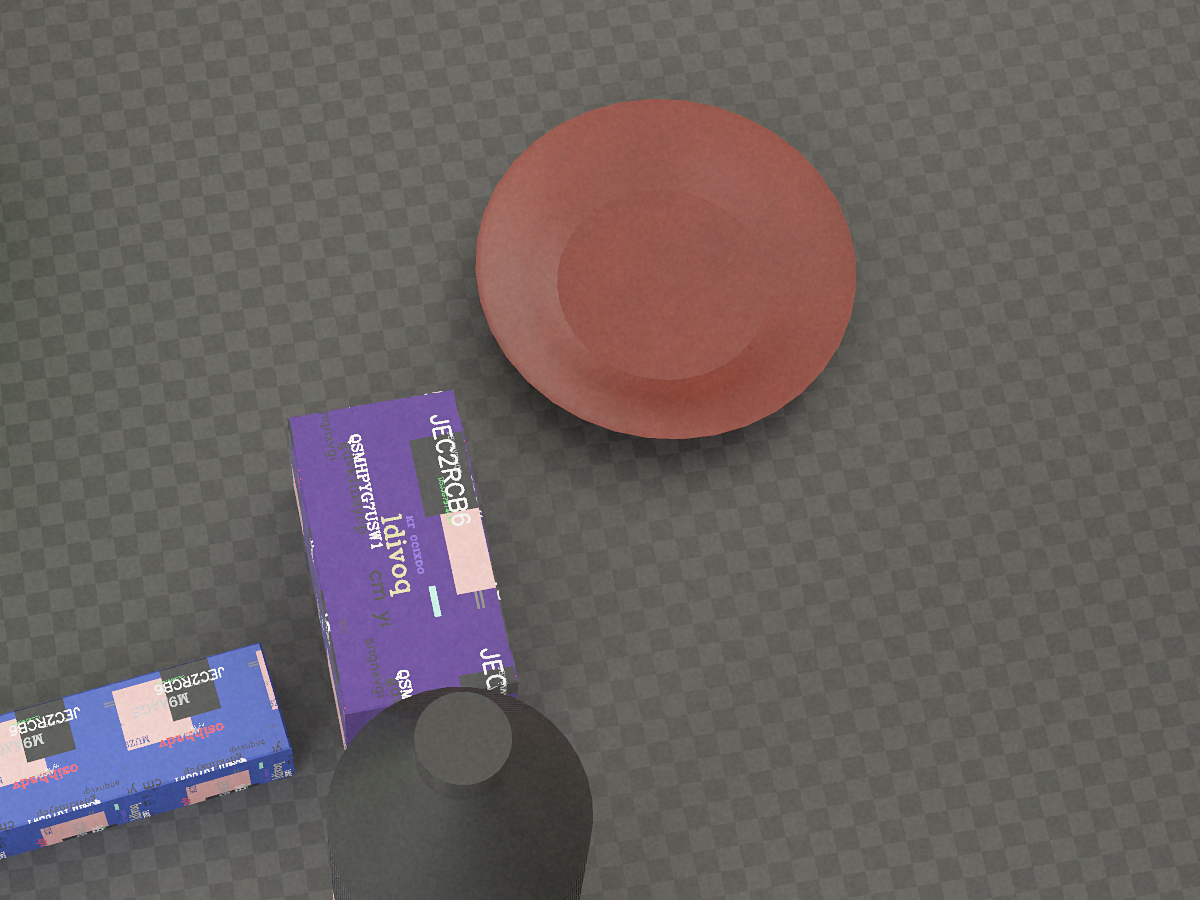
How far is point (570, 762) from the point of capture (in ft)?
3.253

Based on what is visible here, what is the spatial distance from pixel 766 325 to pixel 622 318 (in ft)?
0.208

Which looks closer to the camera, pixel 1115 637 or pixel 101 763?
pixel 101 763

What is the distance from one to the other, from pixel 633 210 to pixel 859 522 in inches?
6.94

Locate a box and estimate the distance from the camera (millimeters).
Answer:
(398, 554), 1200 millimeters

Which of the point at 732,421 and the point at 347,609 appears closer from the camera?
the point at 347,609

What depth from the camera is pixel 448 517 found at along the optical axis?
120.8 cm

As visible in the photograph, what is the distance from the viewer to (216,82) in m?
1.365

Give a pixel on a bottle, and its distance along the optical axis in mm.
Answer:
(459,803), 931 mm

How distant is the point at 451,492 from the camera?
3.978ft

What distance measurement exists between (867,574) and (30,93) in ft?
1.425

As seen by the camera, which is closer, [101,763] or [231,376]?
[101,763]

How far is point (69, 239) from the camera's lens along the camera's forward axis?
4.359ft

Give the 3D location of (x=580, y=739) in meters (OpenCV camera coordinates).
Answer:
(-0.008, 0.120, 1.248)

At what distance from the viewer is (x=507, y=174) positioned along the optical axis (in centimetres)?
132.8

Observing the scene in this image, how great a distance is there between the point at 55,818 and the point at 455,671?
0.555 ft

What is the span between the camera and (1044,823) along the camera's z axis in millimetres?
1245

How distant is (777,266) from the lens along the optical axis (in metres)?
1.335

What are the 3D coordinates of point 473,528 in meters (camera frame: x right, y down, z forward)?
(-0.051, 0.031, 1.207)
